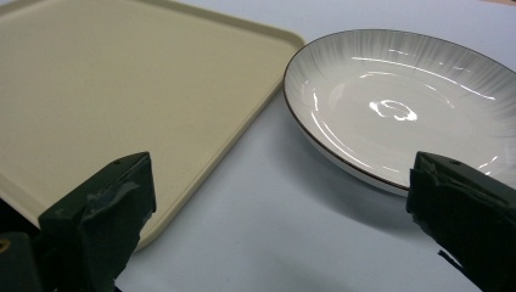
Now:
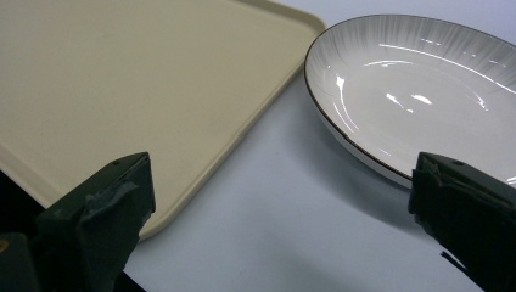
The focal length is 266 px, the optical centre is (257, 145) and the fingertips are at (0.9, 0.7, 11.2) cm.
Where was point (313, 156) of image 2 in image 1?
[296, 166]
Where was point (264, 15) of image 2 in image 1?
[246, 34]
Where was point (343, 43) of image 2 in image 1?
[321, 58]
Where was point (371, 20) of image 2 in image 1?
[346, 35]
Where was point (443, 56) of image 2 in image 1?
[416, 66]
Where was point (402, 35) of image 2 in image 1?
[376, 48]
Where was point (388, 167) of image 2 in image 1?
[370, 174]
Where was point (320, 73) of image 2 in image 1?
[299, 87]
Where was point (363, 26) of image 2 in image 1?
[339, 41]
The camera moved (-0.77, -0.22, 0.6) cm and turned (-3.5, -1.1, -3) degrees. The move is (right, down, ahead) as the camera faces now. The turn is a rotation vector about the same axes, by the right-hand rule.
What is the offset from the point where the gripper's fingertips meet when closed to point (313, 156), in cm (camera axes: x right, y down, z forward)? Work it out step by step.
In image 1: (296, 166)
Lens distortion: small
Without the rotation = (296, 166) rotated by (3.5, 1.1, 3) degrees = (300, 152)
Parallax in x = 300 - 313 = -13 px
Pixels from centre = 300 - 257 = 43 px
Depth = (focal length * move right - pixels from centre * move ahead) / parallax = (266 * (-0.77) - 43 * 0.6) / (-13) = (-204.82 - 25.8) / (-13) = -230.62 / (-13) = 17.7 cm
Right of the camera = (x - centre x) * depth / focal length = (313 - 257) * 17.7 / 266 = 3.7 cm
Down from the camera = (y - centre y) * depth / focal length = (156 - 145) * 17.7 / 266 = 0.7 cm
From the fingertips = (right, down, depth) - fingertips = (3.7, 0.7, 17.7) - (0.9, 0.7, 11.2) = (2.8, 0.0, 6.5) cm
Between the fingers? no
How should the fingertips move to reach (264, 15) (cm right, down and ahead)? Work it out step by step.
In image 1: (246, 34)
Lens distortion: small
Without the rotation = (246, 34) rotated by (3.5, 1.1, 3) degrees = (257, 14)
Parallax in x = 257 - 264 = -7 px, too small to triangulate
Estimated depth: about 28.4 cm
Right of the camera: about 0.8 cm
Down from the camera: about -14.1 cm
From the fingertips = (right, down, depth) - fingertips = (0.8, -14.1, 28.4) - (0.9, 0.7, 11.2) = (-0.1, -14.8, 17.2) cm
Between the fingers? no
